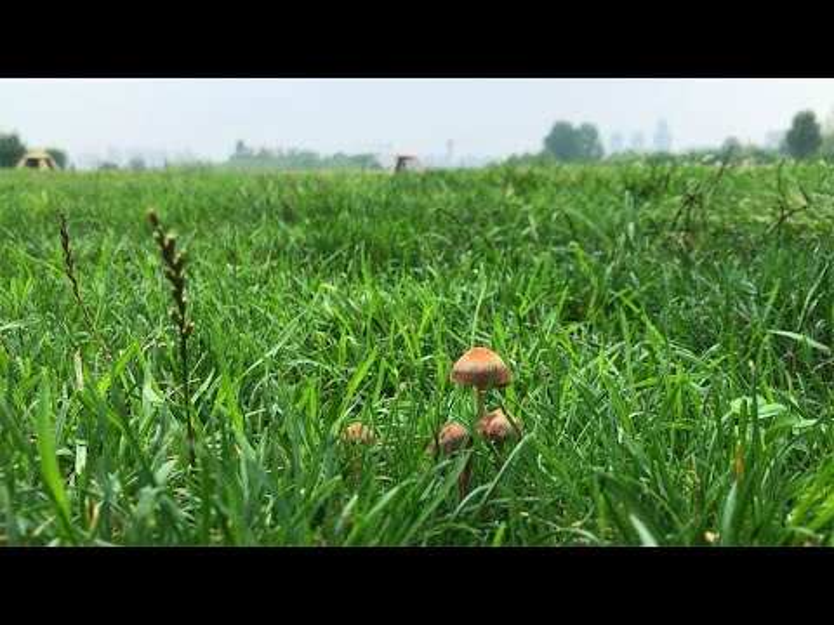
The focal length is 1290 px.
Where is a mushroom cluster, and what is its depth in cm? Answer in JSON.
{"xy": [485, 424], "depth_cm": 49.1}
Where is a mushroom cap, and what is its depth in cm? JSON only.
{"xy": [482, 368], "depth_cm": 50.5}
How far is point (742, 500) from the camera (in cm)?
42.0
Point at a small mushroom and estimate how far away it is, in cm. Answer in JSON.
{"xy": [452, 447], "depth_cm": 48.2}
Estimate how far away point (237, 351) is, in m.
0.60
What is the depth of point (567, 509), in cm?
45.4
